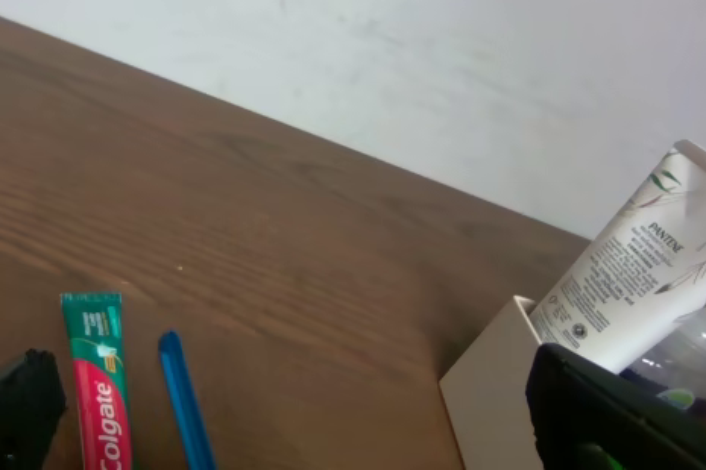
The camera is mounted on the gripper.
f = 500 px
**distance from fingertips to the white tube, in centimetres?**
around 23.0 centimetres

**How far left or right of the fingertips is the Colgate toothpaste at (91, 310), in centimetres?**
left by 10.8 centimetres

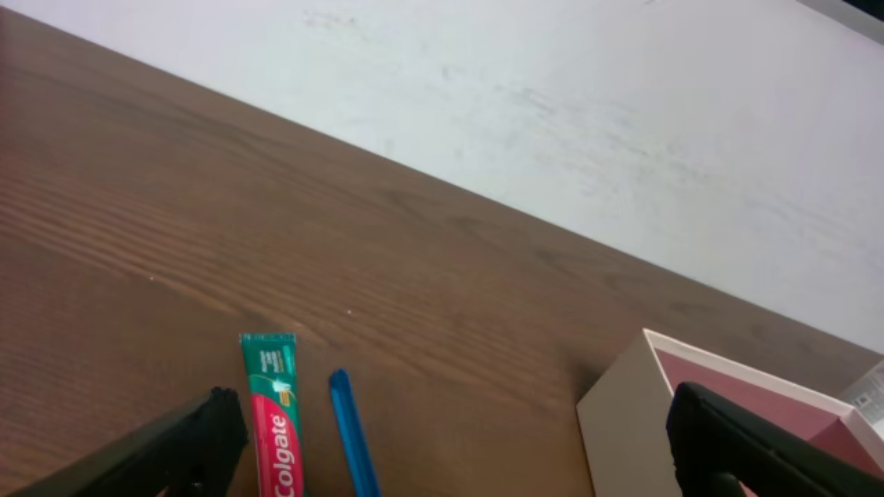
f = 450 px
**distance from fingertips to the green packet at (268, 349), in centimetres?**
around 21.9 centimetres

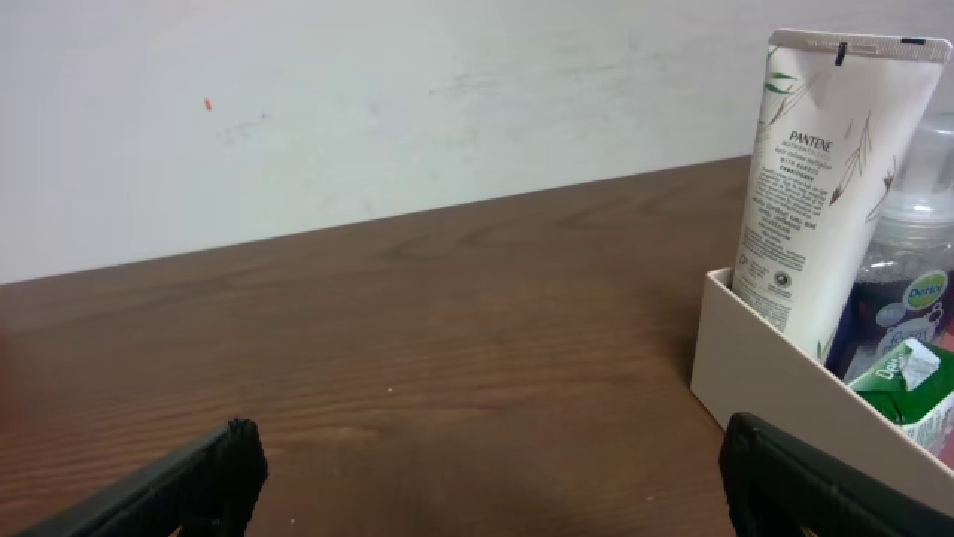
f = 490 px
**distance from fingertips to the white tube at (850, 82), in centimetres?**
around 20.1 centimetres

